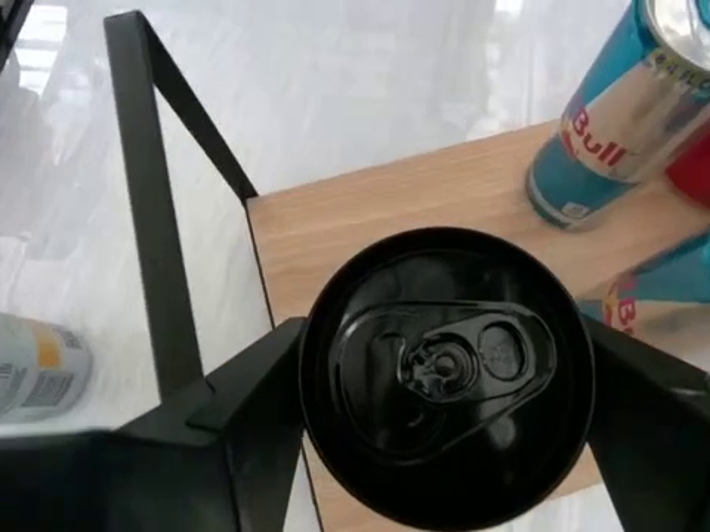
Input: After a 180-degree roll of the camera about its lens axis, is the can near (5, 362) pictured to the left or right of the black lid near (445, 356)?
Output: right
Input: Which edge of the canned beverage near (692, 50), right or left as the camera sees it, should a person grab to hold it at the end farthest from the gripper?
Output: right
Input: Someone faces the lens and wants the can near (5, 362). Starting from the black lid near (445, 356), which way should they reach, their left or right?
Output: right
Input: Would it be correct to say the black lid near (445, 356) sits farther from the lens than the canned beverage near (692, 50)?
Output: no
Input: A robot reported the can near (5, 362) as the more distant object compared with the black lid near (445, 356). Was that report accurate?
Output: yes
